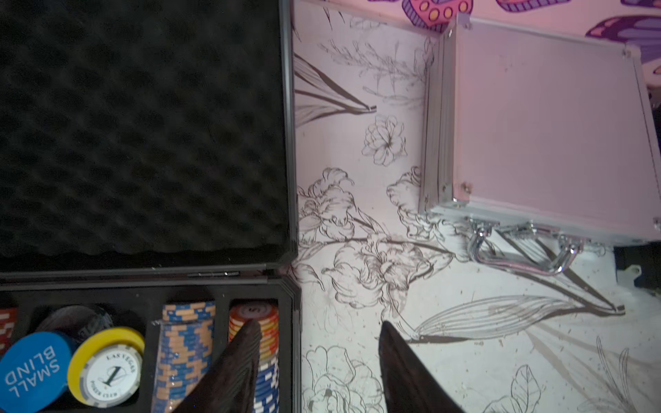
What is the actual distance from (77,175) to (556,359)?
0.47m

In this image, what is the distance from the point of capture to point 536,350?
24.0cm

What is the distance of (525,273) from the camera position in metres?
0.26

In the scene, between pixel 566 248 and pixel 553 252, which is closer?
pixel 566 248

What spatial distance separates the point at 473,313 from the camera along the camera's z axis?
246 mm

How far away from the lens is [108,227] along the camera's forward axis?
0.19 meters

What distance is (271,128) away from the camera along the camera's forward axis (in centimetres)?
16.3

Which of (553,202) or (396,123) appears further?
(396,123)

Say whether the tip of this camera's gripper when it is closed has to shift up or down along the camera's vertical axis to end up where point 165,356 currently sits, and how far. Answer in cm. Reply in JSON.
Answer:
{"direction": "down", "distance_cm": 5.1}

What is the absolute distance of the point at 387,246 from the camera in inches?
10.15

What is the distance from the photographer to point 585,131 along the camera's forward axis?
0.771 ft

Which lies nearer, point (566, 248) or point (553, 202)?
point (553, 202)

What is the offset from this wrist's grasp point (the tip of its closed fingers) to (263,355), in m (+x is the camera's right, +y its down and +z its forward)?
(-0.042, 0.054, 0.073)

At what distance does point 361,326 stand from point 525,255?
0.666 ft

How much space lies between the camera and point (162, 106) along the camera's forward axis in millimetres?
160

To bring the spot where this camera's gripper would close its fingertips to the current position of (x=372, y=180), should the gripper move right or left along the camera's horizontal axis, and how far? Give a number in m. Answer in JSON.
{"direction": "right", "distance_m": 0.062}

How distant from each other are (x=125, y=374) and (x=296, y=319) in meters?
0.13

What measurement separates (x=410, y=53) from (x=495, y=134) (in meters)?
0.17

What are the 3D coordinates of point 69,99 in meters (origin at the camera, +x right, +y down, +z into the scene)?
(-0.168, -0.064, 0.154)

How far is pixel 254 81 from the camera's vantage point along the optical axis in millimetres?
154

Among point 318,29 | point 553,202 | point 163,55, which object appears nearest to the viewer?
point 163,55

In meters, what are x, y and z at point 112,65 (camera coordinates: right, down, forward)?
(-0.134, -0.083, 0.149)

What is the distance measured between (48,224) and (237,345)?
0.22 meters

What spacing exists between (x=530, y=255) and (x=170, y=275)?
0.37 metres

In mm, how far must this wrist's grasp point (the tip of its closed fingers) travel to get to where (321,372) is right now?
169

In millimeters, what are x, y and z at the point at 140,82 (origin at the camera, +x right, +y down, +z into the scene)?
(-120, -75, 154)

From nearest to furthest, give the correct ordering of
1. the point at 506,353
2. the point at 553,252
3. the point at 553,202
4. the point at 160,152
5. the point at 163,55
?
the point at 163,55 → the point at 160,152 → the point at 553,202 → the point at 506,353 → the point at 553,252
